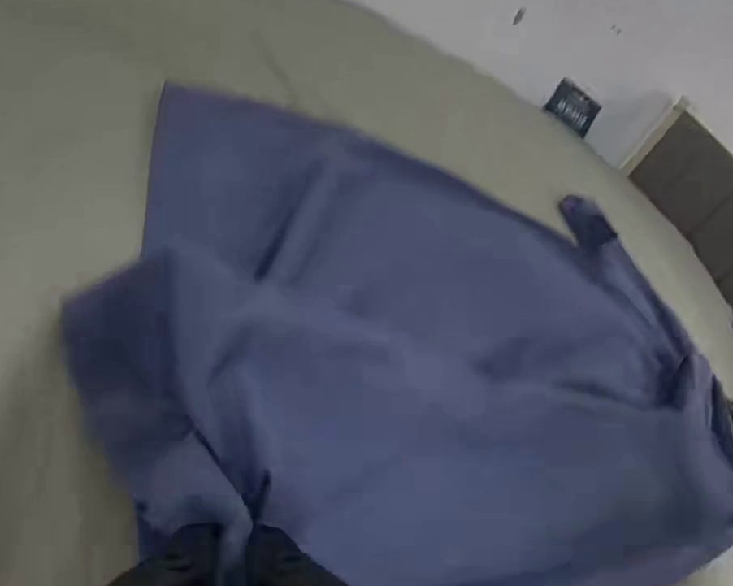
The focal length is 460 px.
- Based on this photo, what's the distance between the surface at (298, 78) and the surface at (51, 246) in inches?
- Close to 11.9 inches.
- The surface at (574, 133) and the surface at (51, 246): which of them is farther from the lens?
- The surface at (574, 133), I'd say.
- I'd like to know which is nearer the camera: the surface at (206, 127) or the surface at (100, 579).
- Pretty sure it's the surface at (100, 579).
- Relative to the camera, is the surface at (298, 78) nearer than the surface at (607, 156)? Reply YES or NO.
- YES.
